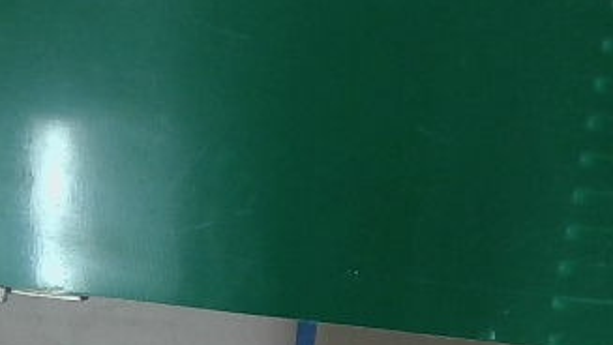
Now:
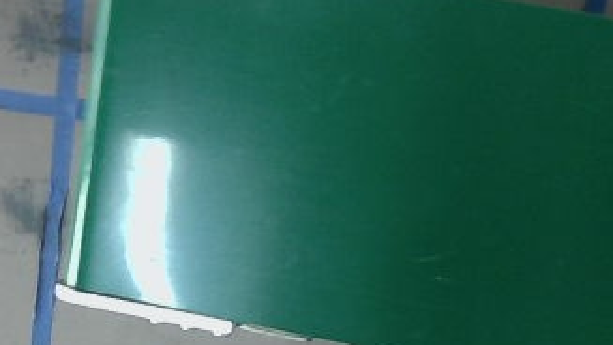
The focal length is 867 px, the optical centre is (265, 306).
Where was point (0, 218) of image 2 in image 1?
out of view
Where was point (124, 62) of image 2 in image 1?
out of view
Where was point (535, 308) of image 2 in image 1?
[299, 245]
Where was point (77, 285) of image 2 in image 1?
out of view
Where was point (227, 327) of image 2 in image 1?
out of view
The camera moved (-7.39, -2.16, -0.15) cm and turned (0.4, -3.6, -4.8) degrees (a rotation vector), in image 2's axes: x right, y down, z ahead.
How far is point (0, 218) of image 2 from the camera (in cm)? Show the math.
Match in image 1: out of view, so can't triangulate
Depth by eye: about 45.0 cm
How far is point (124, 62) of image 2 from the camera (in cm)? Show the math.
Match in image 1: out of view, so can't triangulate
Depth by eye: about 35.7 cm
